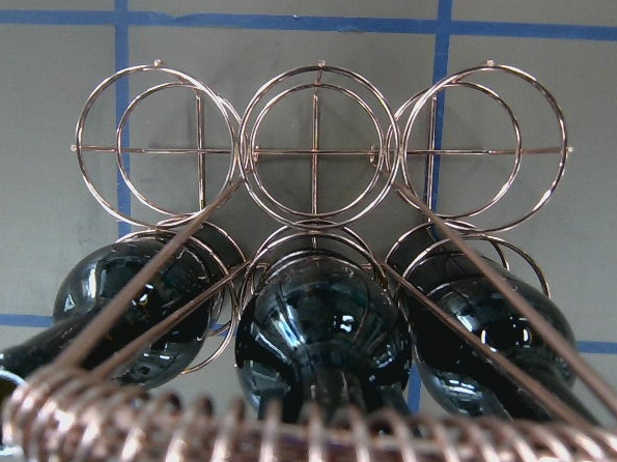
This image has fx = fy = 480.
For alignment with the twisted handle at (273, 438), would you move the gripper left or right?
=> It's left for the twisted handle at (273, 438).
